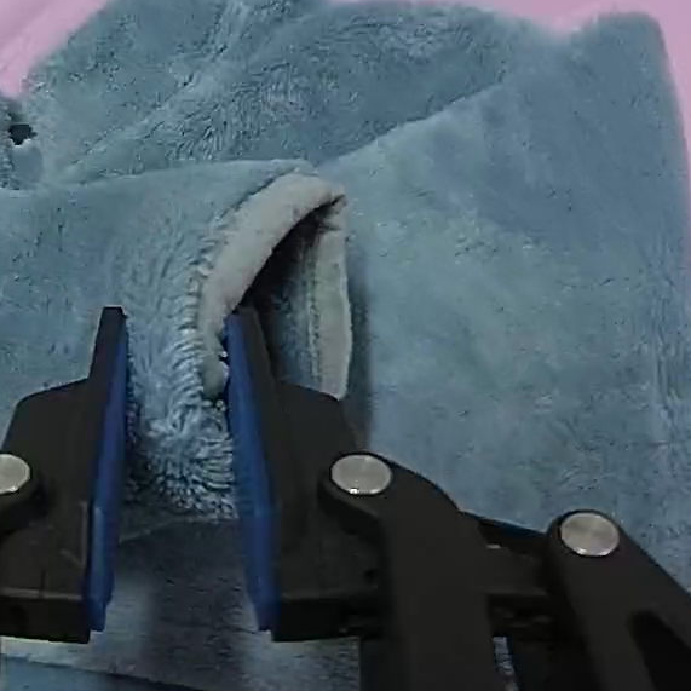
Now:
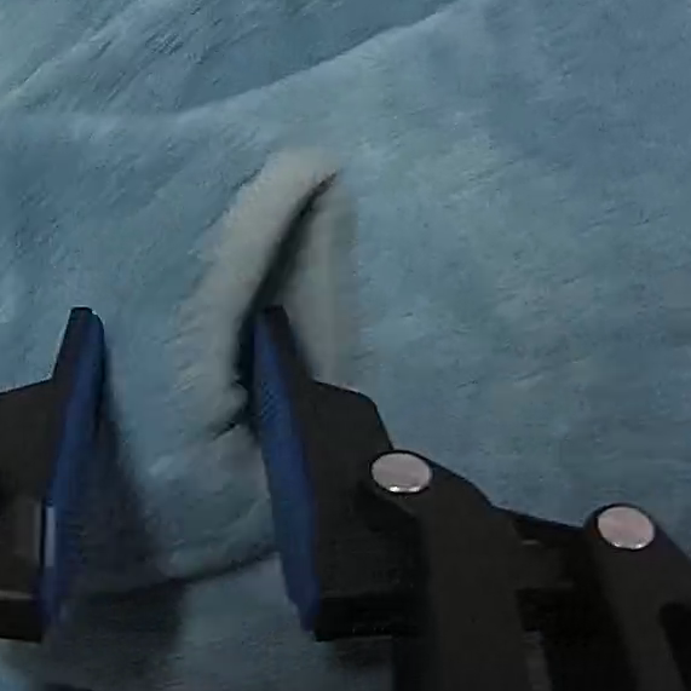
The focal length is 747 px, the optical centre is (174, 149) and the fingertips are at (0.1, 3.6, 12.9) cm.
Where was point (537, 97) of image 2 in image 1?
[520, 182]
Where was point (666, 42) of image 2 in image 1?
[629, 135]
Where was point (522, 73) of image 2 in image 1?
[508, 162]
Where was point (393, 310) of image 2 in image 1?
[397, 357]
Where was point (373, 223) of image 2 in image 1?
[383, 285]
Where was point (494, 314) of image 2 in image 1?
[479, 358]
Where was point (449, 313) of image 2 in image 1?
[442, 358]
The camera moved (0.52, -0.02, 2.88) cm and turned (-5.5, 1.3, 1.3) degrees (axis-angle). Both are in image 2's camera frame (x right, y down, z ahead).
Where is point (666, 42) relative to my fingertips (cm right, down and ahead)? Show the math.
In image 1: (629, 135)
Lens distortion: too large to triangulate
Estimated depth ≈ 11.9 cm
Right of the camera ≈ 9.4 cm
Down from the camera ≈ -2.0 cm
From the fingertips = (right, down, depth) − fingertips = (9.4, -2.0, 11.9) − (0.1, 3.6, 12.9) = (9.3, -5.6, -1.0) cm
Between the fingers? no
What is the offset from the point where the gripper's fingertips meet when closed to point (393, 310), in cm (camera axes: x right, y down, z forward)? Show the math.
In image 1: (397, 357)
Lens distortion: too large to triangulate
Estimated depth ≈ 12.3 cm
Right of the camera ≈ 3.8 cm
Down from the camera ≈ 2.8 cm
From the fingertips = (right, down, depth) − fingertips = (3.8, 2.8, 12.3) − (0.1, 3.6, 12.9) = (3.7, -0.8, -0.6) cm
Between the fingers? maybe
